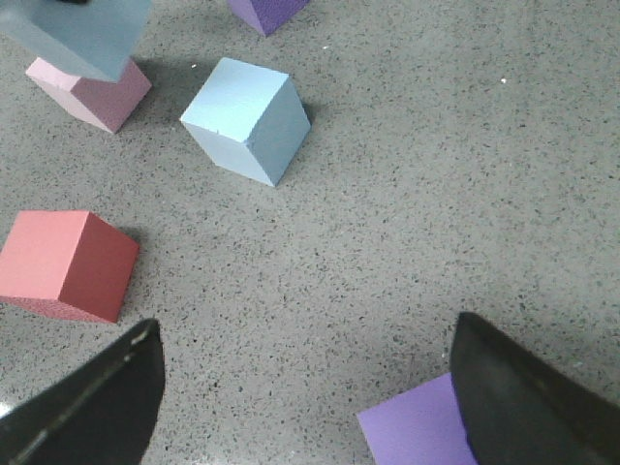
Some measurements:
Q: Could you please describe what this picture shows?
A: Several plain blocks in light blue, pink, red and purple are seen on a speckled grey surface, with two blurry dark gripper fingers at the bottom of the view.
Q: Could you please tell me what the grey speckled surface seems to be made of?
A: Stone or a stone-like material
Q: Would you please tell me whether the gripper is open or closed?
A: The gripper appears to be open, with a wide gap between its two dark fingers.
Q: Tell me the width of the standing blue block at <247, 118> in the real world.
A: 83 mm.
